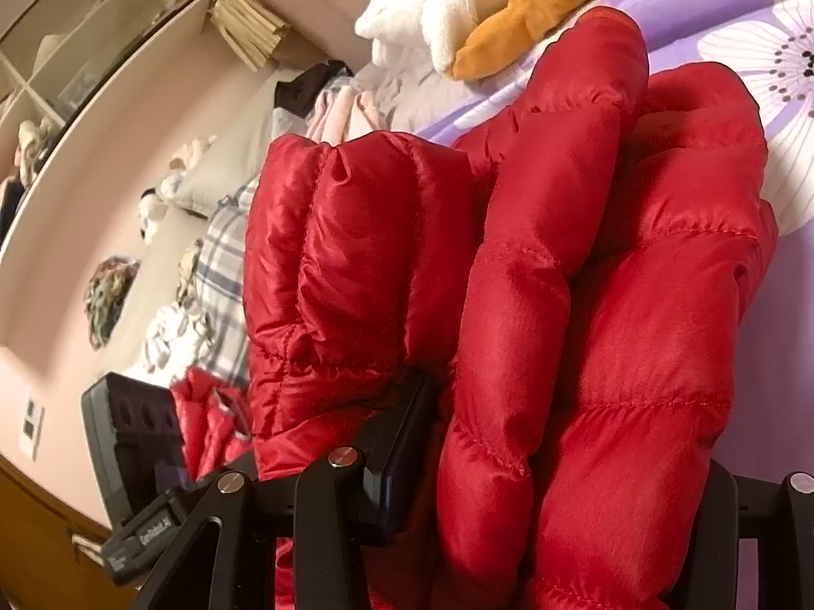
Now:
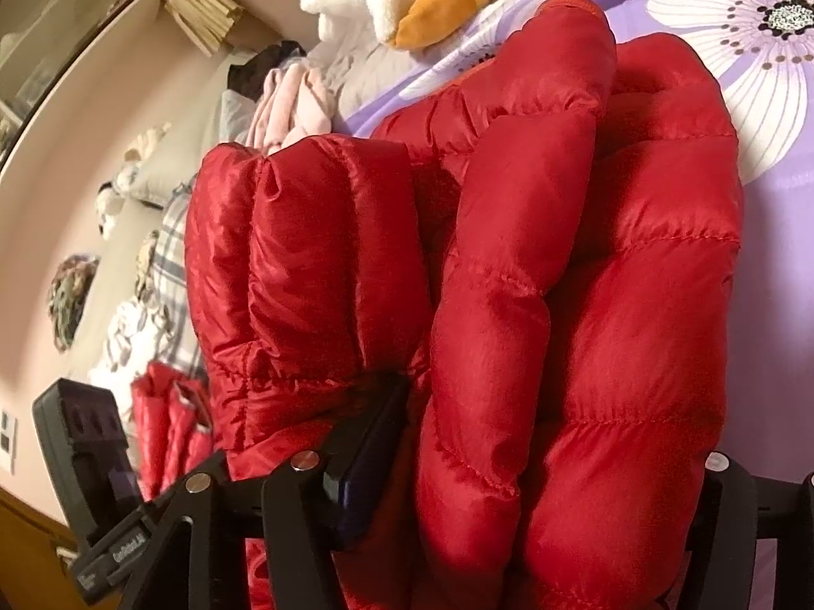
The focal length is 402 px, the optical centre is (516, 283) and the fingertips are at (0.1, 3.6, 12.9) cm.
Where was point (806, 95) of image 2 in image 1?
out of view
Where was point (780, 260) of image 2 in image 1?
out of view
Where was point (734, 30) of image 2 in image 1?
[781, 76]
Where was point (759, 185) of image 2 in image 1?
[803, 233]
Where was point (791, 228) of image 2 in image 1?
out of view
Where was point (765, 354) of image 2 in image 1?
[801, 391]
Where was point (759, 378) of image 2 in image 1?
[795, 414]
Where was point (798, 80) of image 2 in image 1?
out of view
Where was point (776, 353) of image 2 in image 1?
[811, 392]
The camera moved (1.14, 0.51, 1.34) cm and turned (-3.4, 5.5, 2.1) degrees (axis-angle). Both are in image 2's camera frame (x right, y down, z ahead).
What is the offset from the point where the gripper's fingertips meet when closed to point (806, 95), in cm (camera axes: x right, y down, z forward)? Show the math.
Match in image 1: out of view, so can't triangulate
Depth ≈ 13.2 cm
Right of the camera ≈ 13.2 cm
Down from the camera ≈ -8.6 cm
Offset = (right, down, depth) − fingertips = (13.2, -8.6, 13.2) − (0.1, 3.6, 12.9) = (13.1, -12.2, 0.3) cm
Would the fingertips close on that exact spot? no
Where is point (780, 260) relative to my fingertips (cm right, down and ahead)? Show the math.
Match in image 1: out of view, so can't triangulate
Depth ≈ 12.0 cm
Right of the camera ≈ 9.4 cm
Down from the camera ≈ -0.8 cm
Offset = (right, down, depth) − fingertips = (9.4, -0.8, 12.0) − (0.1, 3.6, 12.9) = (9.3, -4.4, -0.9) cm
Would the fingertips close on that exact spot? no
